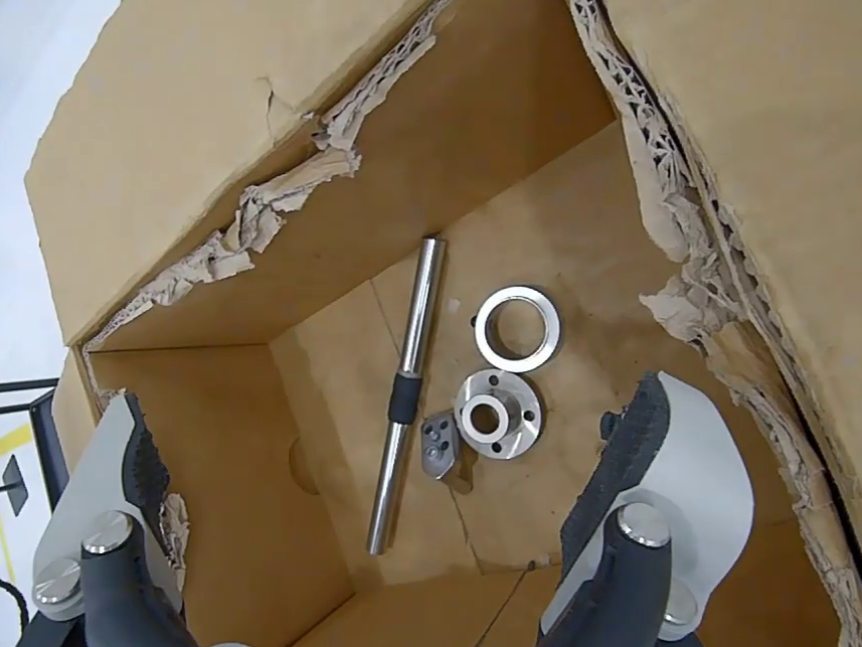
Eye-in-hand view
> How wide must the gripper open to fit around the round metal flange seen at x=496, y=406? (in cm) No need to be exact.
It measures about 5 centimeters.
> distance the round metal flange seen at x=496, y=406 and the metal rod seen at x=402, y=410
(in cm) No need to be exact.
7 centimeters or so.
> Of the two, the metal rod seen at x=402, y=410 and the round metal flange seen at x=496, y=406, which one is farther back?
The metal rod is farther.
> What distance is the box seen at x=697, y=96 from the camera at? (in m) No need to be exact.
About 0.11 meters from the camera.
